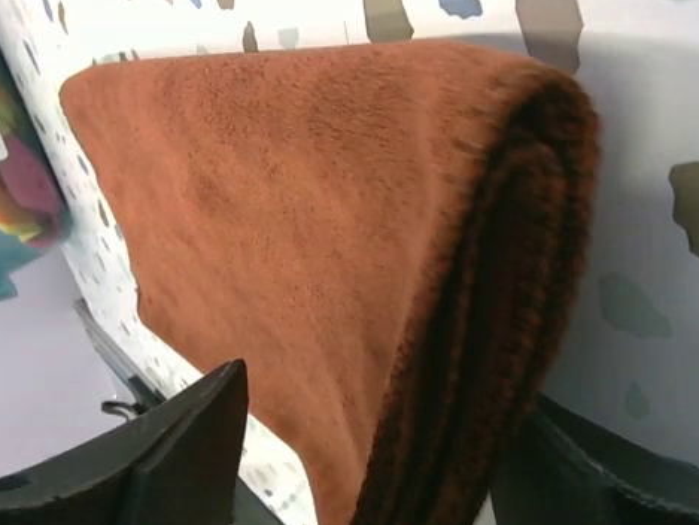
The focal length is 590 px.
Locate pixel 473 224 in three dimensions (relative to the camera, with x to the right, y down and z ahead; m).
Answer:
(0.021, -0.006, 0.097)

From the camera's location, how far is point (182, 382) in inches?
17.92

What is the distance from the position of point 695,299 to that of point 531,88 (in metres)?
0.045

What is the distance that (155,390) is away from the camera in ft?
1.885

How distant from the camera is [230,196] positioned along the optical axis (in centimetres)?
19.0

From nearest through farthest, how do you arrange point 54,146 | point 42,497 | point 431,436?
1. point 42,497
2. point 431,436
3. point 54,146

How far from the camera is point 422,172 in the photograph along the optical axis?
0.108 meters

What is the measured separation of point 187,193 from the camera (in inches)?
8.51

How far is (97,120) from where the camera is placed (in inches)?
10.41

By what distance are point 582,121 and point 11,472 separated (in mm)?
873

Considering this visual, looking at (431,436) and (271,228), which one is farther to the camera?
(271,228)

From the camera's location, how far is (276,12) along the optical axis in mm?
159

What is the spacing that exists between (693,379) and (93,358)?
2.643ft

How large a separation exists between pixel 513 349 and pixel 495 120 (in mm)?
39

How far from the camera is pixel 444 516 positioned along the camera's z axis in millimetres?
112

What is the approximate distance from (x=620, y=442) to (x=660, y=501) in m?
0.028

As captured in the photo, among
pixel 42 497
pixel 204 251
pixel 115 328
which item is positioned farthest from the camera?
pixel 115 328

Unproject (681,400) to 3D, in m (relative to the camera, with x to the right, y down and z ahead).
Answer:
(0.062, 0.026, 0.105)

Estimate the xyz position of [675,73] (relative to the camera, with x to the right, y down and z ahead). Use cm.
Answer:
(4.8, -2.7, 8.5)

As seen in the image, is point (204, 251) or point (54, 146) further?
point (54, 146)

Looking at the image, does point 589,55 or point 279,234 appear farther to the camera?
point 279,234

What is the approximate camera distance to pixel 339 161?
13.4 cm

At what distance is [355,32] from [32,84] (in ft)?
1.238
